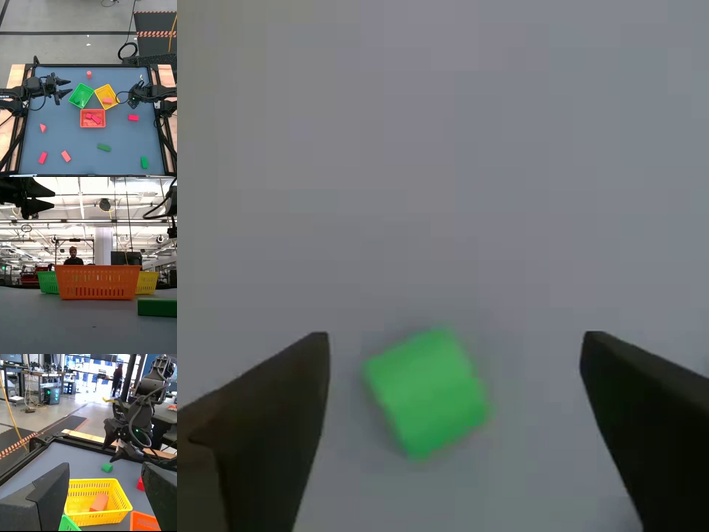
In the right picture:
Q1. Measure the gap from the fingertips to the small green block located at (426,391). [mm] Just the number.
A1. 41

